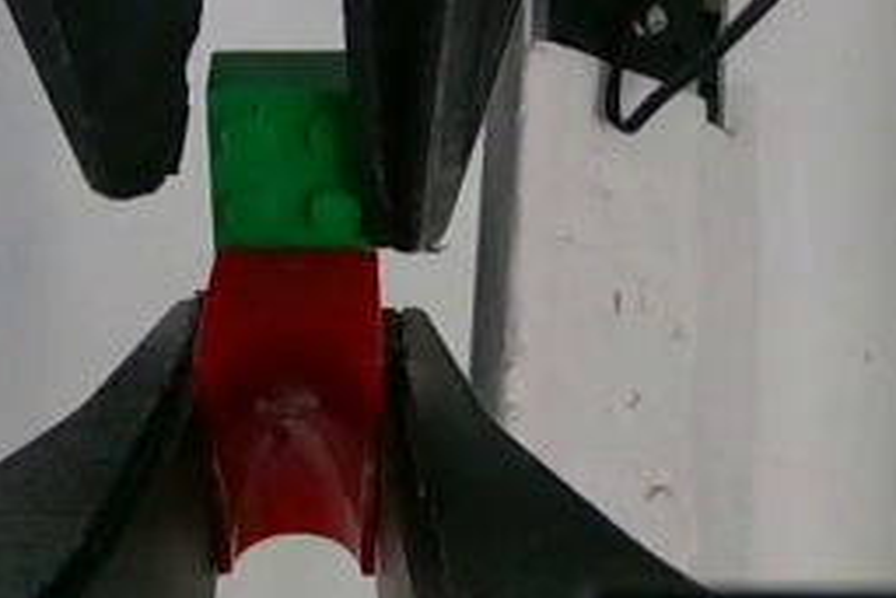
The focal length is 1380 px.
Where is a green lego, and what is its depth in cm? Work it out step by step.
Position in the image: (278, 106)
Endpoints: (283, 54), (293, 246)
Apparent size = √((293 - 283)² + (246 - 54)²) = 192 px
Real size ≈ 1.8 cm
Distance from the camera = focal length · real size / apparent size = 1380 · 1.8 / 192 = 12.9 cm
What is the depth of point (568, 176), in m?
0.466
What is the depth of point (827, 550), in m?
0.535
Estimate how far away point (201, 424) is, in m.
0.106
